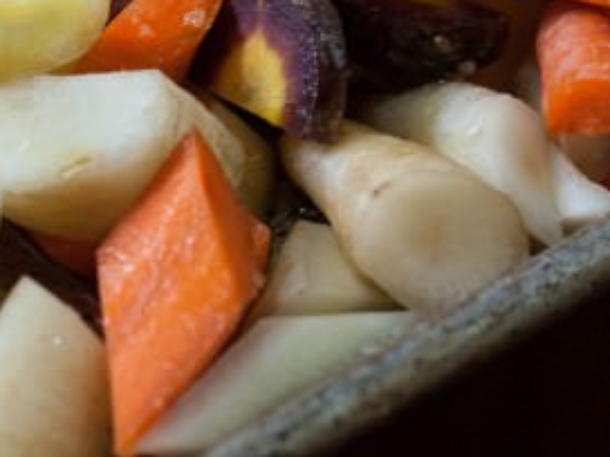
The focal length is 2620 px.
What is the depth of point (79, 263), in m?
0.338
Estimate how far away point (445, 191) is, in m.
0.323
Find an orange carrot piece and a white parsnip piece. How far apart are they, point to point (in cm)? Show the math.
Orange carrot piece: at (173, 285), depth ≈ 31.8 cm
White parsnip piece: at (409, 216), depth ≈ 32.2 cm
Offset in the image plane ≈ 3.0 cm
Depth offset = 32.2 − 31.8 = 0.4 cm
Straight-line distance = √(offset in the image plane² + depth offset²) = √(3.0² + 0.4²) = 3.0 cm
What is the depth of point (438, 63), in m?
0.353
